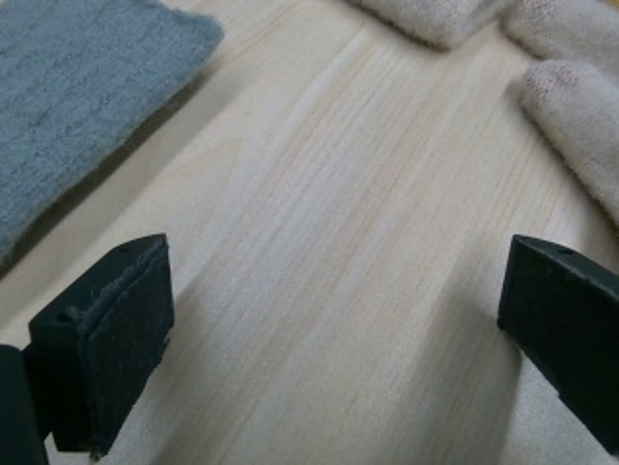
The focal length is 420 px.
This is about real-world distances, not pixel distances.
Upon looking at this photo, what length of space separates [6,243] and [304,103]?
0.303 feet

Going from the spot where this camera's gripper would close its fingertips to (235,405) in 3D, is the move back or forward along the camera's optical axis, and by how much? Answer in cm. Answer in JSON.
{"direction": "back", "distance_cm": 2.0}

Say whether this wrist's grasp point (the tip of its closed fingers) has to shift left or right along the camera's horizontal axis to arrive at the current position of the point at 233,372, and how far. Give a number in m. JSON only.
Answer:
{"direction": "left", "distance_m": 0.025}

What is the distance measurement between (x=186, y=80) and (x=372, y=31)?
7.3 centimetres

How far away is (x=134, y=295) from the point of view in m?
0.071

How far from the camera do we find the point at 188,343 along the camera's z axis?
3.91 inches

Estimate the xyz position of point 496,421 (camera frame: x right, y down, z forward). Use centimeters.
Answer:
(4.1, 4.2, 9.3)

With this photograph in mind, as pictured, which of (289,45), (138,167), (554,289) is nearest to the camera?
(554,289)

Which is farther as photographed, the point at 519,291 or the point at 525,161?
the point at 525,161

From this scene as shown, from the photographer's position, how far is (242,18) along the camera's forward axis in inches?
6.16

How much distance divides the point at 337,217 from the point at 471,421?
0.192 ft

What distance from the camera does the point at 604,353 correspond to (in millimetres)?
67

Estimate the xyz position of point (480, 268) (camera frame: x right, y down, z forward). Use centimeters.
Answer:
(4.5, 0.9, 11.1)

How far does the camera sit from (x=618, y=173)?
0.118 meters

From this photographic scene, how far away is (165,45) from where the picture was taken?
0.127 m

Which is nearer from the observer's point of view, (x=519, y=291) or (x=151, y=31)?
(x=519, y=291)

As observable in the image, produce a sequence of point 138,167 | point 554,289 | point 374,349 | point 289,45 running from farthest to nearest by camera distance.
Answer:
point 289,45
point 138,167
point 374,349
point 554,289

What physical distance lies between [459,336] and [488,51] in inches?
4.16

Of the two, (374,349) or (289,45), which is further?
(289,45)

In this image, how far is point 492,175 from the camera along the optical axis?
4.91 inches

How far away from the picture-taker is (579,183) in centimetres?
12.4

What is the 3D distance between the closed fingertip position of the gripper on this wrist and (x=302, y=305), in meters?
0.017

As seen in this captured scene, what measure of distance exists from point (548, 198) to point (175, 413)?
0.114 metres

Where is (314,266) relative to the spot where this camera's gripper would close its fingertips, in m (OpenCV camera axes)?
(-0.006, 0.002, -0.003)

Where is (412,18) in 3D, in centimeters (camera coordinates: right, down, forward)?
(3.5, -7.3, 14.3)

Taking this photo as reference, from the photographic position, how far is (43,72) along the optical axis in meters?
0.124
